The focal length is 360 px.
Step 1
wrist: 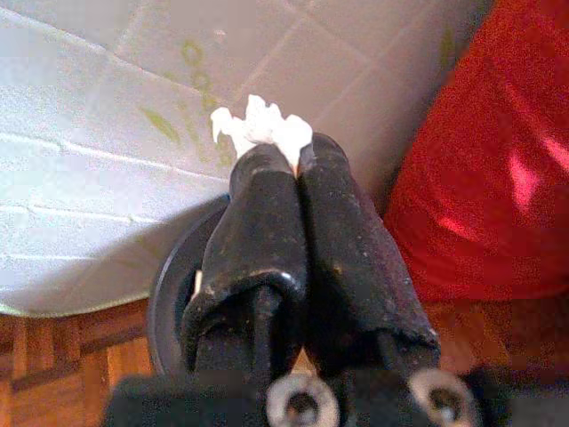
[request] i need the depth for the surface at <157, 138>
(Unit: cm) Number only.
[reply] 31.8
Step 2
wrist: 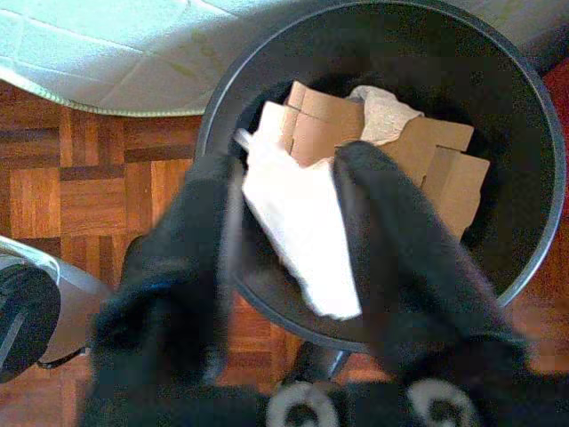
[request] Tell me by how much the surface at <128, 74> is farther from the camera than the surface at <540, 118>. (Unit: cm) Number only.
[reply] 13.3
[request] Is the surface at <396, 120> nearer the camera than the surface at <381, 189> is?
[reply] no
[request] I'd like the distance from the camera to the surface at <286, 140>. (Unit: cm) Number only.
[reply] 38.9
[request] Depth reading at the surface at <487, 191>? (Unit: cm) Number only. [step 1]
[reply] 35.3
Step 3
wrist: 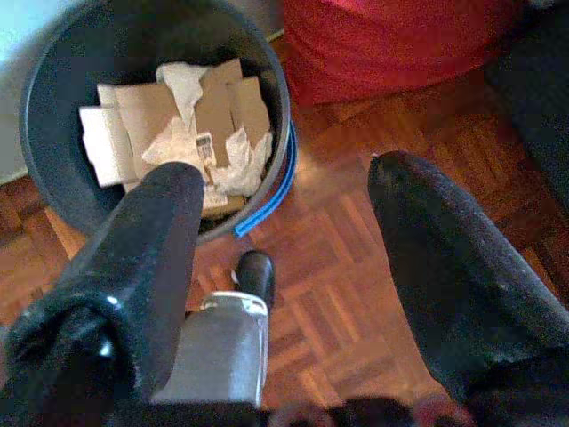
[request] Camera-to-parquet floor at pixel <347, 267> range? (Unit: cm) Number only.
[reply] 62.2
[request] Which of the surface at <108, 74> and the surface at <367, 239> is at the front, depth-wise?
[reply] surface at <108, 74>
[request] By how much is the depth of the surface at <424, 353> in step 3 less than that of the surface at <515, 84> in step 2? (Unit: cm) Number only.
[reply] 22.6
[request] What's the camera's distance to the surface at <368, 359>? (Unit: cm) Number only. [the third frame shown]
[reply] 62.1
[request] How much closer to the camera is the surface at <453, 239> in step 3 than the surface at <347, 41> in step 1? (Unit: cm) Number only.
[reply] 22.7
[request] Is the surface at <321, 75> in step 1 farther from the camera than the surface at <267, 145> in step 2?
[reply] no
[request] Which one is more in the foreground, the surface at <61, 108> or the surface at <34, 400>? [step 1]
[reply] surface at <61, 108>
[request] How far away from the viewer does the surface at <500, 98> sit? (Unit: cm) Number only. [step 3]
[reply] 60.3
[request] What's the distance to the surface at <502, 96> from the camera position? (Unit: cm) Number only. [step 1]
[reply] 28.1
